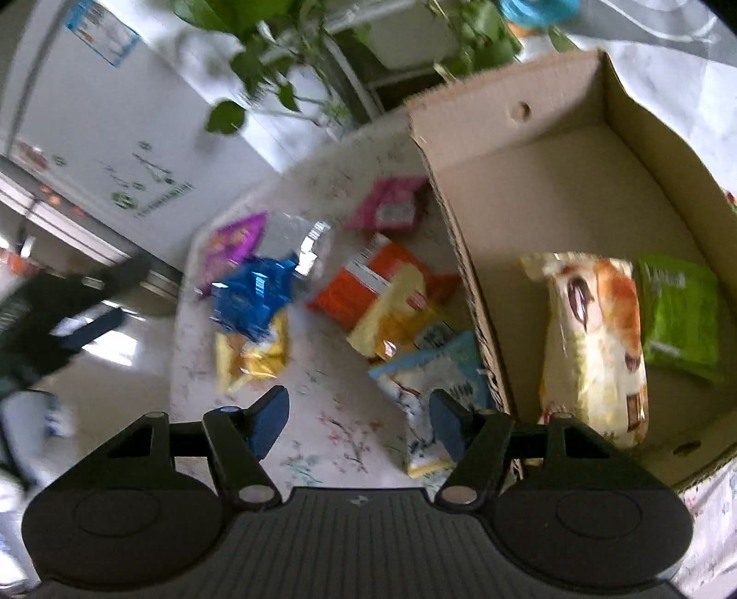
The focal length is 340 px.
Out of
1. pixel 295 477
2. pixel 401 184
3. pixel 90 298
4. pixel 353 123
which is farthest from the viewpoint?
pixel 353 123

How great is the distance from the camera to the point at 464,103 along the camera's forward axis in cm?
22.7

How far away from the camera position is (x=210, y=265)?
0.374 m

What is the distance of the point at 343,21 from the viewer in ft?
0.824

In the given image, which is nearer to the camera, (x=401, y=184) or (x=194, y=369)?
(x=401, y=184)

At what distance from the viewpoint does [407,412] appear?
0.653 feet

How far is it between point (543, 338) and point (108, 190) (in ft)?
2.338

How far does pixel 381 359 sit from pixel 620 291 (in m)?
0.157

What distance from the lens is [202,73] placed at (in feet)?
0.991

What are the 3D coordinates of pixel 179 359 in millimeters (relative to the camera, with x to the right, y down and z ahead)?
(-224, 56, 387)

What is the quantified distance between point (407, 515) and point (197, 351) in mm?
378

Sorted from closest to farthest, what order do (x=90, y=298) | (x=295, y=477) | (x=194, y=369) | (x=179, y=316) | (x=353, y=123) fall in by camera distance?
(x=90, y=298) < (x=295, y=477) < (x=194, y=369) < (x=179, y=316) < (x=353, y=123)

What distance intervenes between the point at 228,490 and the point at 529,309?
21.2 cm

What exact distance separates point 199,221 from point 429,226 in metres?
0.476

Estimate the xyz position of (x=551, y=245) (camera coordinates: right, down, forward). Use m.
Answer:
(0.141, -0.050, 0.218)

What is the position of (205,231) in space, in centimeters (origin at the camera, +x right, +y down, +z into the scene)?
(-24.1, -13.1, 49.2)

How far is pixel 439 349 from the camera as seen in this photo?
0.203m

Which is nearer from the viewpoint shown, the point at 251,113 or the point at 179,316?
the point at 251,113

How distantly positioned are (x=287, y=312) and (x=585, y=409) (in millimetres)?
264

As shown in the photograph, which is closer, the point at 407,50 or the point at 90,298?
the point at 90,298

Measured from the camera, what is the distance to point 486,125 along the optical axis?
0.244m

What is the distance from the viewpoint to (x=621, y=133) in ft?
0.686

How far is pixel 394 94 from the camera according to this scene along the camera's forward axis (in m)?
0.604
